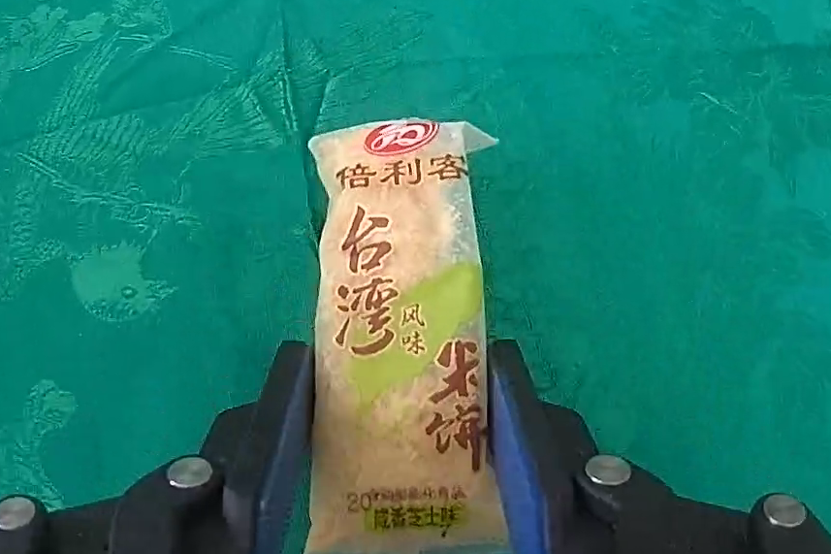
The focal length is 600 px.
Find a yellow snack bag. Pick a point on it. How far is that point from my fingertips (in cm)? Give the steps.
Where the fingertips would meet: pixel (392, 361), depth ≈ 13.1 cm
Yellow snack bag: pixel (399, 426), depth ≈ 10.5 cm
Forward = object depth − fingertip depth = 10.5 − 13.1 = -2.6 cm
Right of the fingertips ≈ 0.1 cm
Down from the fingertips ≈ 0.6 cm
Straight-line distance = √(forward² + right² + down²) = √((-2.6)² + 0.1² + 0.6²) = 2.7 cm
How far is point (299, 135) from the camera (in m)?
0.157
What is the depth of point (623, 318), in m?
0.136
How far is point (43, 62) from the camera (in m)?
0.169
